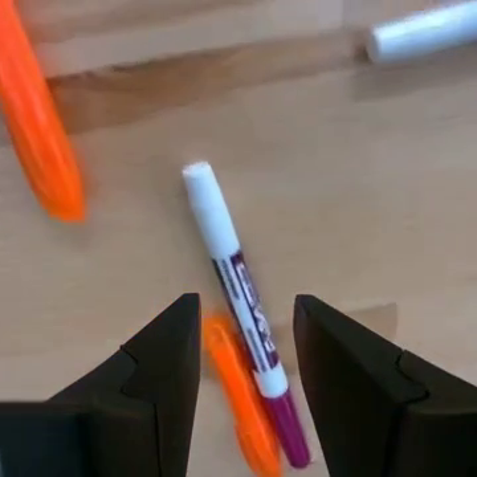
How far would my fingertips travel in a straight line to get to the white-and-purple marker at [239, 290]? The fingertips are 0.032 m from the white-and-purple marker at [239, 290].
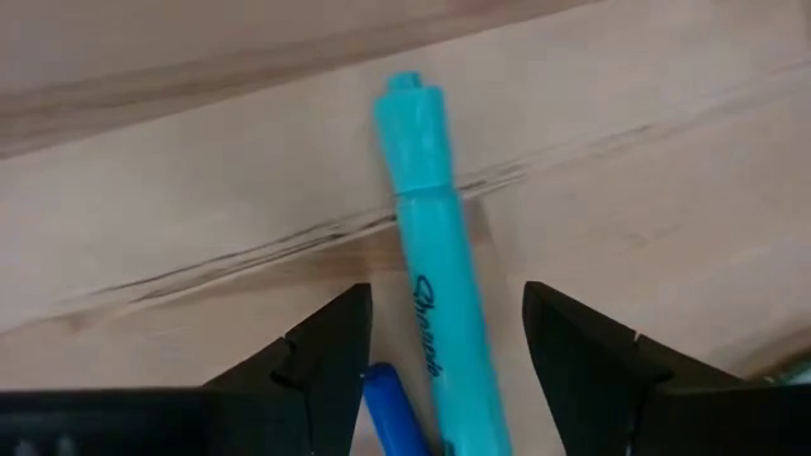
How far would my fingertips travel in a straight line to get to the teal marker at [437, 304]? The fingertips are 0.007 m from the teal marker.
